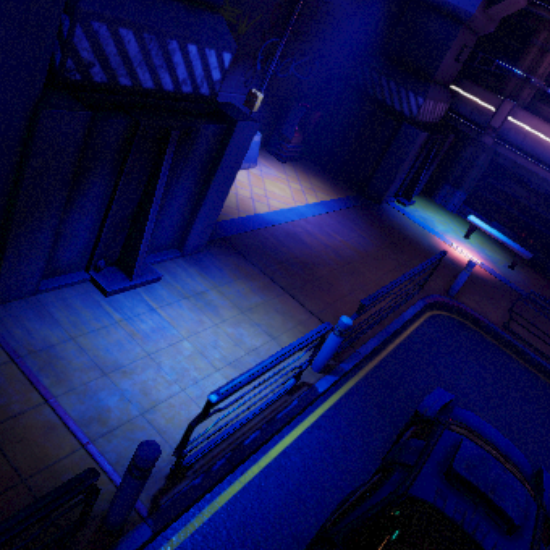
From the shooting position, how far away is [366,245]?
13812 mm

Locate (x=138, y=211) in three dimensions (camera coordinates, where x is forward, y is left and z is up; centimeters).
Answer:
(785, 204, 99)

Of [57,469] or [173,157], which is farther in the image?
[173,157]

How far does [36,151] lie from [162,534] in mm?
4319

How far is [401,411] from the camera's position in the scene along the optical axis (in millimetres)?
9027

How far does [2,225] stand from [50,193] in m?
0.65

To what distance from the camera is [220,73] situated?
8151mm

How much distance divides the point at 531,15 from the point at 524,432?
15.1m

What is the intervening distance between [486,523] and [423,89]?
13981 millimetres

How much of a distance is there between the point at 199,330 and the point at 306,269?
3.71m

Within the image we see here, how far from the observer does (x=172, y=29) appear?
6.88m

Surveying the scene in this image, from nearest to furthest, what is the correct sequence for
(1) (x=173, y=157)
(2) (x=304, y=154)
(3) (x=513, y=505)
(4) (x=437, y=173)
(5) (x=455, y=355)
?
(3) (x=513, y=505)
(1) (x=173, y=157)
(5) (x=455, y=355)
(2) (x=304, y=154)
(4) (x=437, y=173)

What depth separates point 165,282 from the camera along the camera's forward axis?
882 centimetres

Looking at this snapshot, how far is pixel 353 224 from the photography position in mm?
14667

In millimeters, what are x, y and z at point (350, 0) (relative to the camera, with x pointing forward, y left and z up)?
(15145, -2342, 8529)

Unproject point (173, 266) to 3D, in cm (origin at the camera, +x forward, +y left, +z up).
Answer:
(928, 176, 20)

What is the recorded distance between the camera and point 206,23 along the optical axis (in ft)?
24.2

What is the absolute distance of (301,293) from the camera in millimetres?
10368

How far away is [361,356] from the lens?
31.1 feet

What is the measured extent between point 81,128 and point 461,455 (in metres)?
5.63

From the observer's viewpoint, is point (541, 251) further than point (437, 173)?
No

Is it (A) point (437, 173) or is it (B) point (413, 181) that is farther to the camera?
(A) point (437, 173)

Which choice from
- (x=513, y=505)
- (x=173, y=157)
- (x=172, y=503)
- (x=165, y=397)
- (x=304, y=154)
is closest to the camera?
(x=513, y=505)
